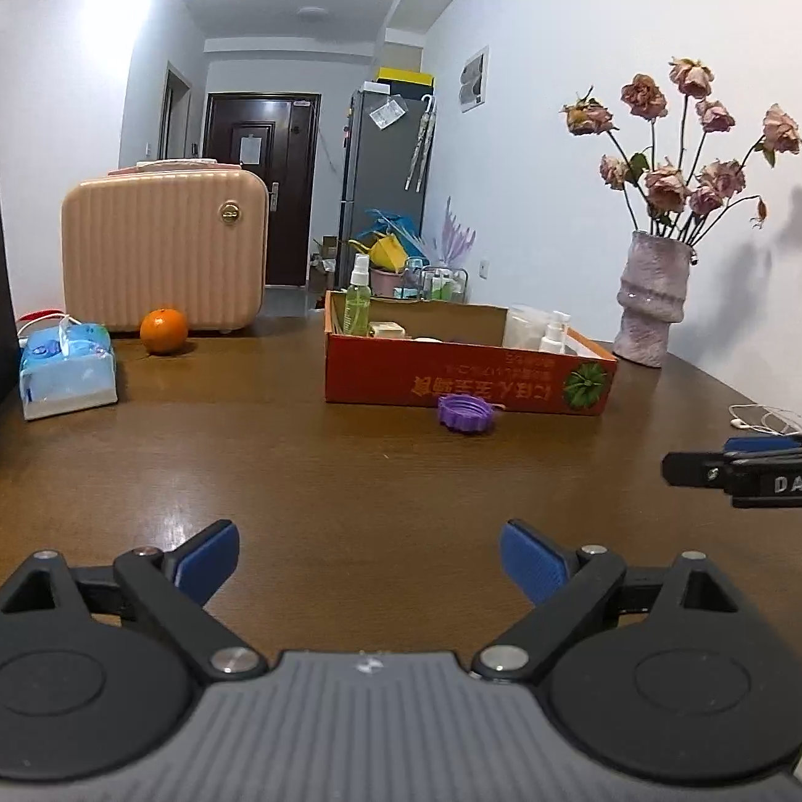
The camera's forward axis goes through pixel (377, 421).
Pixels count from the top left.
Input: What are the camera-frame x, y, z coordinates of the blue tissue pack, in m? The axes are x right, y down, z forward.
Output: (-0.291, -0.040, 0.370)
Input: Give the purple ridged lid's coordinates in the camera frame, in m, with axes x right, y down, z forward.
Output: (0.088, 0.000, 0.424)
